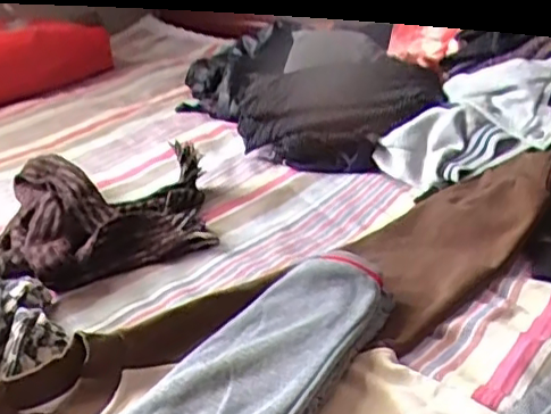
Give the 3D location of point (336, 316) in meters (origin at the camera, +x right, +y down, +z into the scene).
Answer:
(0.060, 0.108, 0.649)

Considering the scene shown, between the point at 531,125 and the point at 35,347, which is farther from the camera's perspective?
the point at 531,125

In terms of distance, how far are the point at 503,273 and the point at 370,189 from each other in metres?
0.28

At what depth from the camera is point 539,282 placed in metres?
0.75

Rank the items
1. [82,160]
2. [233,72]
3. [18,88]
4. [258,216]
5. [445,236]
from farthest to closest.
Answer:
1. [18,88]
2. [233,72]
3. [82,160]
4. [258,216]
5. [445,236]

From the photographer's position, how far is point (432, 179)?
92.6cm

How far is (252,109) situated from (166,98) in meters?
0.34

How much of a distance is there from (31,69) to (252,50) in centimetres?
43.5

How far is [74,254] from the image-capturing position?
763mm

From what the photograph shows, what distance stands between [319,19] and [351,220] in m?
0.44

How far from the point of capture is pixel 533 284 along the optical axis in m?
0.75

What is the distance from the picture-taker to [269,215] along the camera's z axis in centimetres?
91.1

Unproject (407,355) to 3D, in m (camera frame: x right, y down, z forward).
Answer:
(0.131, 0.147, 0.654)

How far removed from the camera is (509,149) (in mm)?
937

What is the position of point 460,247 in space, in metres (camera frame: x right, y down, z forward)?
(0.229, 0.050, 0.811)

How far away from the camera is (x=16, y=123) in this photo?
1.32 metres

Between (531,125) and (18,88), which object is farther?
(18,88)

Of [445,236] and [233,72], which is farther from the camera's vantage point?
[233,72]

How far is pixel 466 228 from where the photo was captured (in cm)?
82.4

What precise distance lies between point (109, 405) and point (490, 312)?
395mm

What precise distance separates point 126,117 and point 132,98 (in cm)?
12.5

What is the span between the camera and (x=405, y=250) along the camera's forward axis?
0.81 metres

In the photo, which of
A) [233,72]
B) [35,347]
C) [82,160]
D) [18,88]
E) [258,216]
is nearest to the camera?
[35,347]
